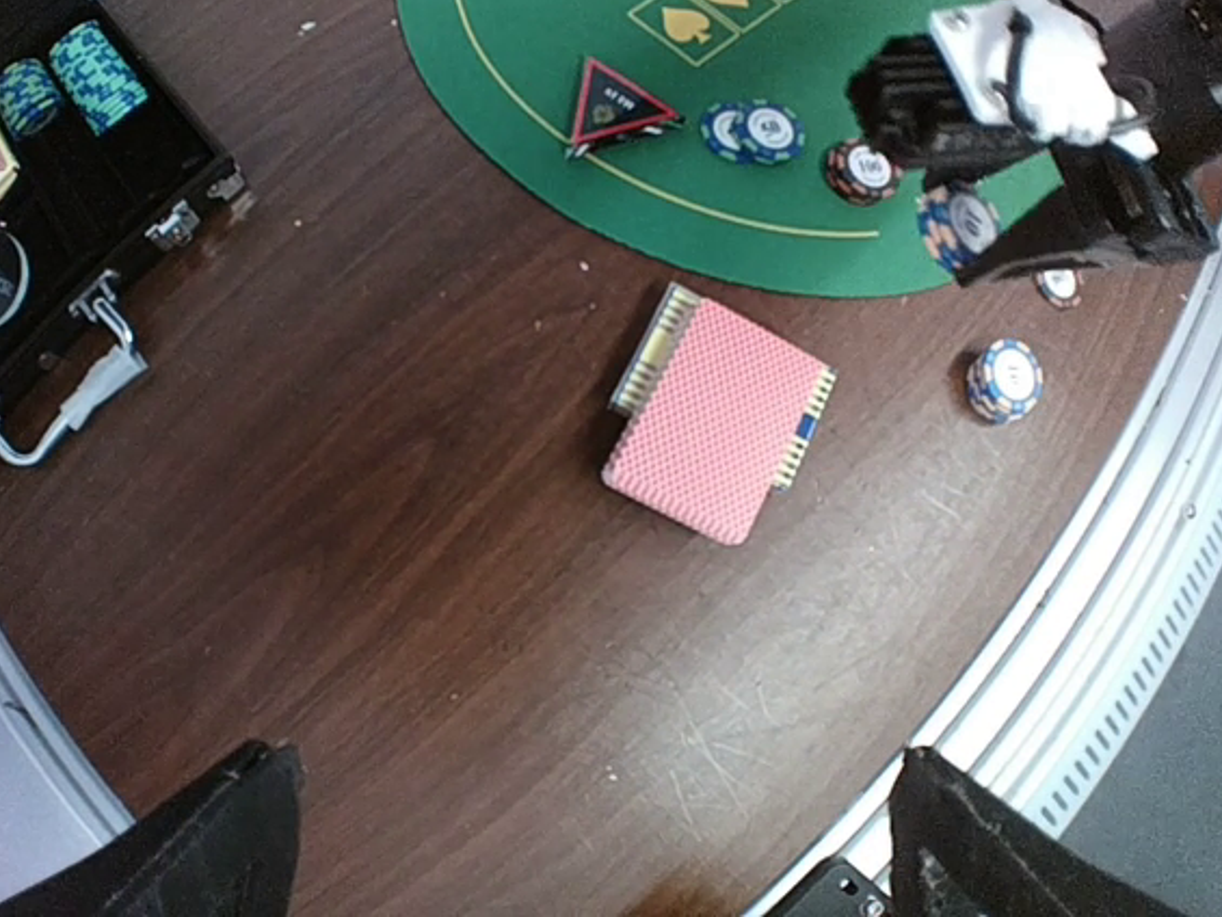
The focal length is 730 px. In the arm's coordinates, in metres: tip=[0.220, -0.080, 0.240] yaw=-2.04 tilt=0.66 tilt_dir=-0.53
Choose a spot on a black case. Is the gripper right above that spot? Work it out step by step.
Black case: at (117, 187)
Spot straight below the gripper: (564, 653)
Gap right in the image: about -0.254 m
Gap up in the image: about 0.234 m
Image right, in the arm's axes = (cos(yaw), sin(yaw)) = (cos(-2.04), sin(-2.04)) = (-0.452, -0.892)
Image up, in the arm's axes = (-sin(yaw), cos(yaw)) = (0.892, -0.452)
Move = gap right * image right + gap up * image up = -0.254 * (-0.452, -0.892) + 0.234 * (0.892, -0.452) = (0.324, 0.121) m
Target = tip + move = (0.220, -0.080) + (0.324, 0.121) = (0.544, 0.041) m
Distance to move = sqrt(0.324^2 + 0.121^2) = 0.346 m
Lined up (within 0.02 m)? 0.346 >= 0.02, so no
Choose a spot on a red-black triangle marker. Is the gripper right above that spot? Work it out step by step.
Red-black triangle marker: at (617, 111)
Spot straight below the gripper: (564, 653)
Gap right in the image: about 0.025 m
Gap up in the image: about 0.275 m
Image right, in the arm's axes = (cos(yaw), sin(yaw)) = (cos(-2.04), sin(-2.04)) = (-0.452, -0.892)
Image up, in the arm's axes = (-sin(yaw), cos(yaw)) = (0.892, -0.452)
Move = gap right * image right + gap up * image up = 0.025 * (-0.452, -0.892) + 0.275 * (0.892, -0.452) = (0.234, -0.147) m
Target = tip + move = (0.220, -0.080) + (0.234, -0.147) = (0.454, -0.227) m
Distance to move = sqrt(0.234^2 + (-0.147)^2) = 0.276 m
Lined up (within 0.02 m)? 0.276 >= 0.02, so no
